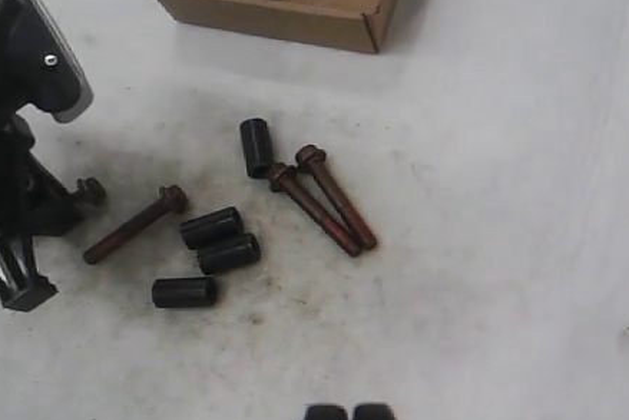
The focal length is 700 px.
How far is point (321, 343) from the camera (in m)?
0.40
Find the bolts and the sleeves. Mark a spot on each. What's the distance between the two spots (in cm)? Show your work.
Bolts: at (337, 198), depth ≈ 41.2 cm
Sleeves: at (214, 225), depth ≈ 41.9 cm
Difference in the image plane ≈ 7.5 cm
Depth difference = 41.9 - 41.2 = 0.7 cm
Total distance = √(difference in the image plane² + depth difference²) = √(7.5² + 0.7²) = 7.5 cm
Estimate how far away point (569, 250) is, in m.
0.38
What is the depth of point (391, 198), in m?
0.42
